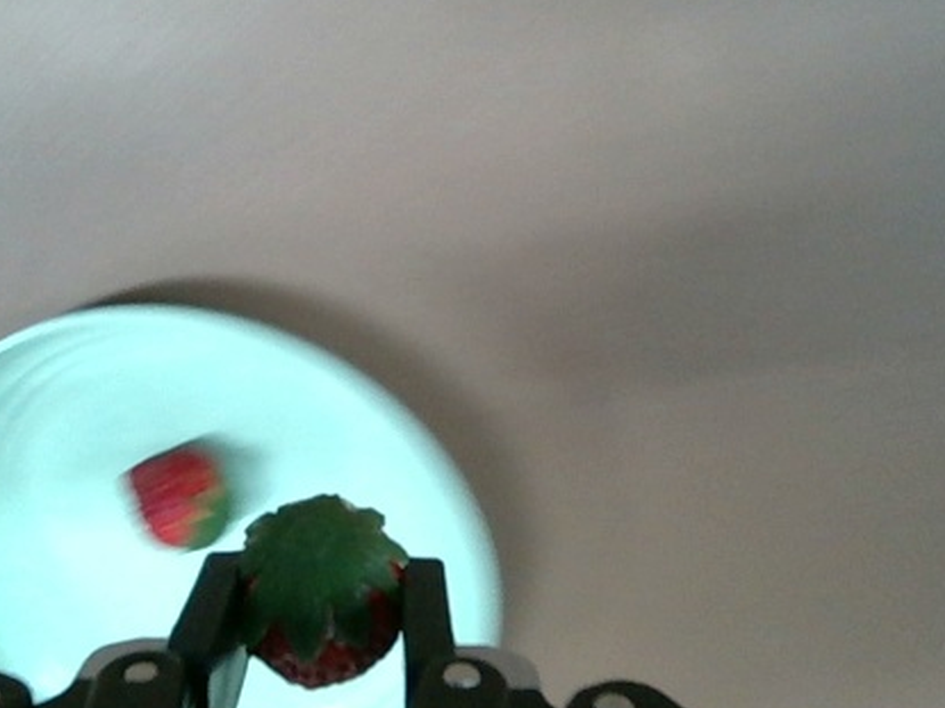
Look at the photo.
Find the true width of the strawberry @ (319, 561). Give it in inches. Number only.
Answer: 1.0
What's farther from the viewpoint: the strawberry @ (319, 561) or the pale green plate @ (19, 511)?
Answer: pale green plate
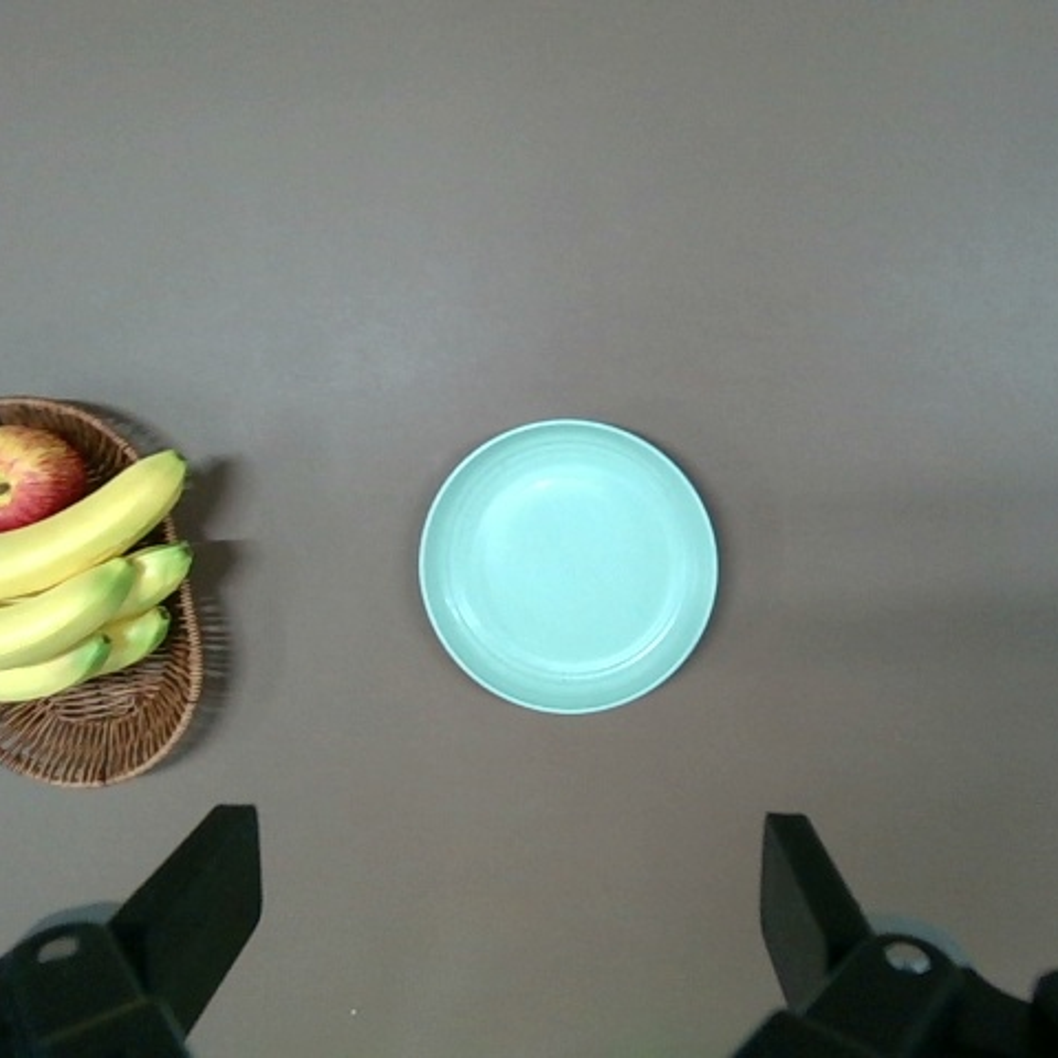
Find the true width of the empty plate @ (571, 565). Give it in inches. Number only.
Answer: 7.9
